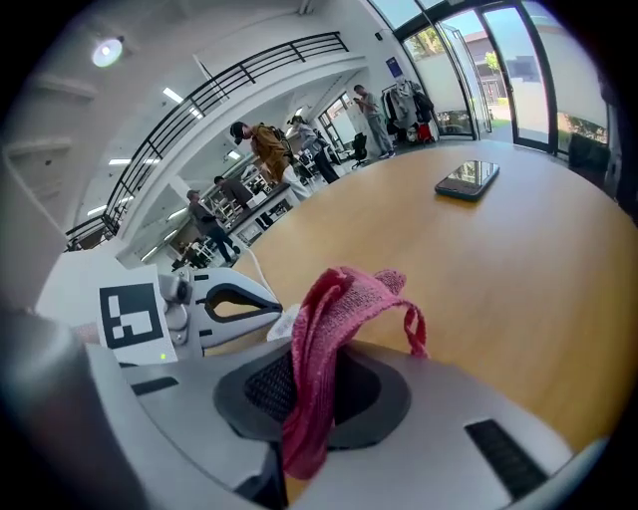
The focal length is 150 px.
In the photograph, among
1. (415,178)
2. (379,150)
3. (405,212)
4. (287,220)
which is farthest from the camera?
(379,150)

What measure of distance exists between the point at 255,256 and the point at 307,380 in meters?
0.414

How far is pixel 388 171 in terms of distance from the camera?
0.374 m

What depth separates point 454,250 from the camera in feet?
0.443

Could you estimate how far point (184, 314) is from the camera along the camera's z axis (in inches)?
4.31

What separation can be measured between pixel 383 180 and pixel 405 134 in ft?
14.097

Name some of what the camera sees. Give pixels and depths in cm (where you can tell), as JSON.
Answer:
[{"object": "cloth", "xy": [320, 349], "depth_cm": 8.1}, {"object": "phone", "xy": [467, 179]}]

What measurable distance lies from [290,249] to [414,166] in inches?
15.33

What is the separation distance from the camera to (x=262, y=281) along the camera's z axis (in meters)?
0.310

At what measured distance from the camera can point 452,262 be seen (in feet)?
0.422

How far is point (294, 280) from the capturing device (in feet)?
0.836

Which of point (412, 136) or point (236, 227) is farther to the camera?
point (412, 136)

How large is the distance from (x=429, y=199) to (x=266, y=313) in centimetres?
30.4

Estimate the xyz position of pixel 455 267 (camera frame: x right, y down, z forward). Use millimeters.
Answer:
(145, 6, 124)

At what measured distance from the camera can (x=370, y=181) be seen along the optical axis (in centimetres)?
38.7

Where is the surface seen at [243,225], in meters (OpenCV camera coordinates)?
(-0.681, -0.341, 1.331)

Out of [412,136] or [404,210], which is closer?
[404,210]

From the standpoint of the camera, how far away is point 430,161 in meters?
0.294
